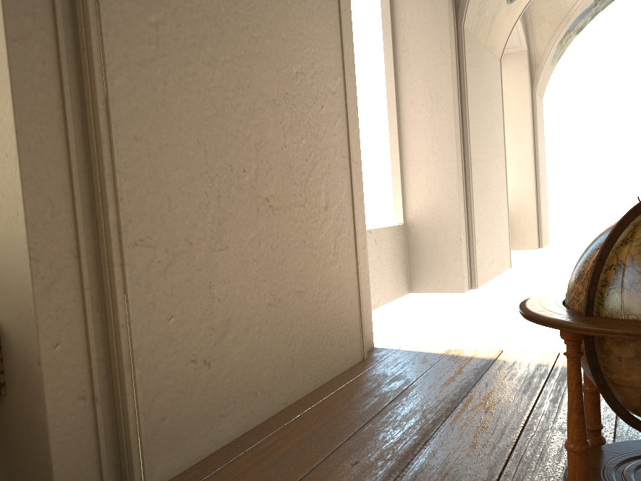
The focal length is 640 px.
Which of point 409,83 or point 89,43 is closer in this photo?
point 89,43

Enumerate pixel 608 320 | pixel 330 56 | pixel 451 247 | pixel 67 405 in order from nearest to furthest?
1. pixel 608 320
2. pixel 67 405
3. pixel 330 56
4. pixel 451 247

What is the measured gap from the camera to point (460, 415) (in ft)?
14.1

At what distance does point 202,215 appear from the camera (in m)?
3.97

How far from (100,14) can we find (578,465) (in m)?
3.01

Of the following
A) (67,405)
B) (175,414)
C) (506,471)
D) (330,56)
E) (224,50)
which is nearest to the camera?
(67,405)

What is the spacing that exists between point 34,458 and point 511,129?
16013 millimetres

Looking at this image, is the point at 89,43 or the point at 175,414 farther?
the point at 175,414

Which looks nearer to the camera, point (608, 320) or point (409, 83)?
point (608, 320)

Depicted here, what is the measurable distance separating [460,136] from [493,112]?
2309 mm

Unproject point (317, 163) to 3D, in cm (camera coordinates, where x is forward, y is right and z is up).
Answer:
(543, -2, 65)

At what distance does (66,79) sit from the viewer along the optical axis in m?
3.18

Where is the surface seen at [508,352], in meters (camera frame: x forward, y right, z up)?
(5.95, 1.76, -1.05)

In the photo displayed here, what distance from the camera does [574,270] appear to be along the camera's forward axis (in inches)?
103

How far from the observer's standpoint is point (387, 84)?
10.3 m

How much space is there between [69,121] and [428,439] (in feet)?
8.94

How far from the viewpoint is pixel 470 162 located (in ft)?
33.9

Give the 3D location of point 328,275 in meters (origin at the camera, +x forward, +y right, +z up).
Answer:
(5.53, 0.07, -0.31)

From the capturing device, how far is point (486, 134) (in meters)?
11.5

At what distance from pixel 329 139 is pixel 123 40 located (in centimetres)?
249

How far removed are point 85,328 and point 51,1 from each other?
5.27 feet

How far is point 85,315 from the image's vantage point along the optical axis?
3.22 metres

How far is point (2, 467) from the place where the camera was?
316 cm
